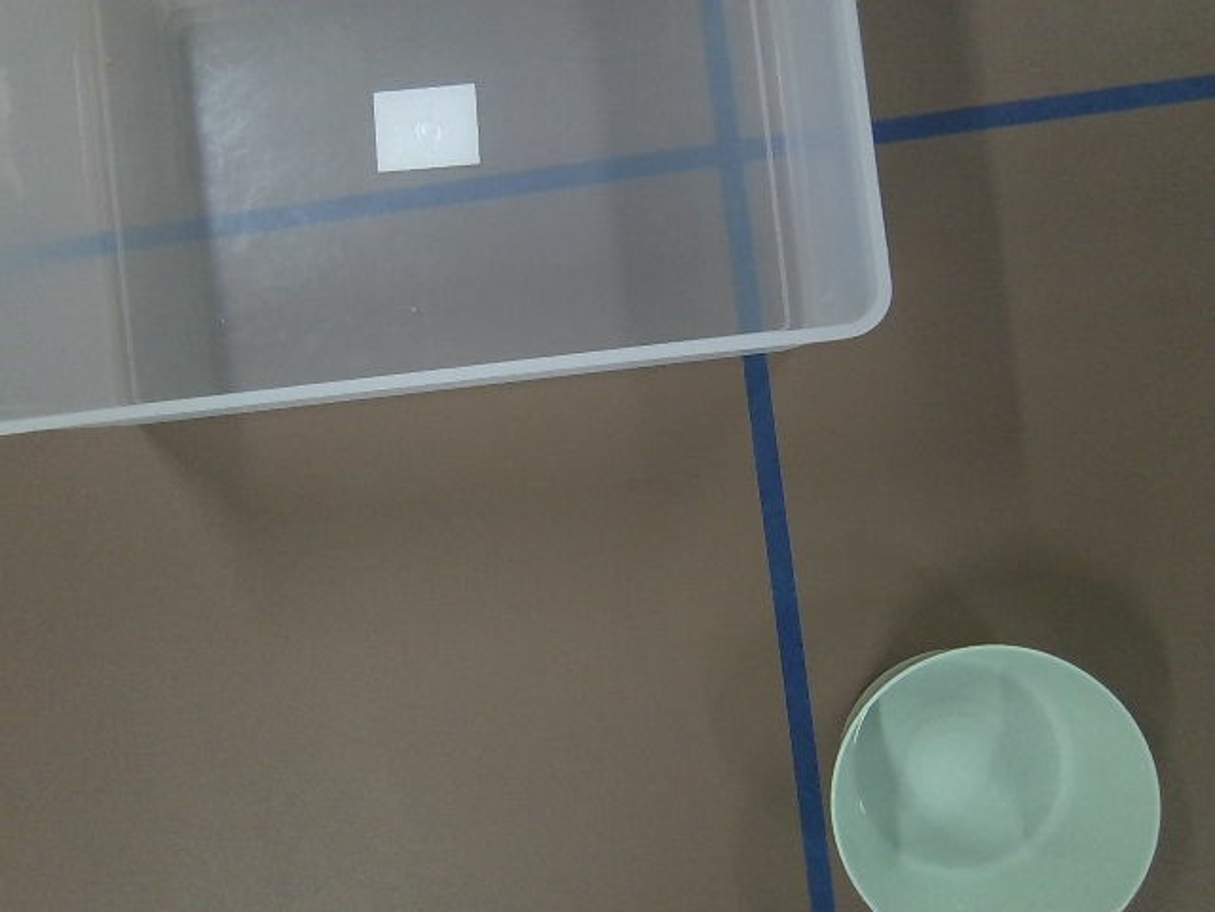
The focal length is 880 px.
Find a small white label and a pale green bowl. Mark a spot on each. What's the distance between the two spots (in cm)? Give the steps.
Small white label: at (428, 128), depth: about 37.8 cm
Pale green bowl: at (997, 789), depth: about 36.6 cm
Gap across the image: about 36.7 cm
Depth gap = 37.8 - 36.6 = 1.2 cm
Distance = sqrt(gap across the image^2 + depth gap^2) = sqrt(36.7^2 + 1.2^2) = 36.7 cm
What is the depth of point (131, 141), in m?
0.381
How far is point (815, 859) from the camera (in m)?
0.371
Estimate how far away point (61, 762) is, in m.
0.389
